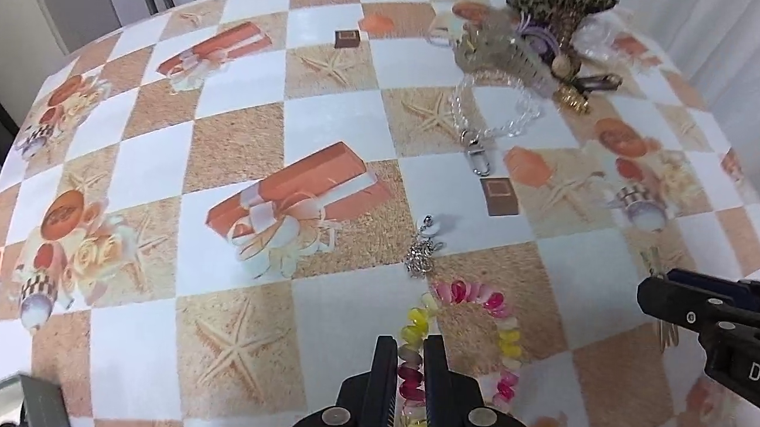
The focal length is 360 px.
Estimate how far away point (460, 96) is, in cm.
23.4
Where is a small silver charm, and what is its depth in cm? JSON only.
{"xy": [418, 261], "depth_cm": 18.1}
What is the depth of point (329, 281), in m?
0.17
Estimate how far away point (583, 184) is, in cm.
21.6
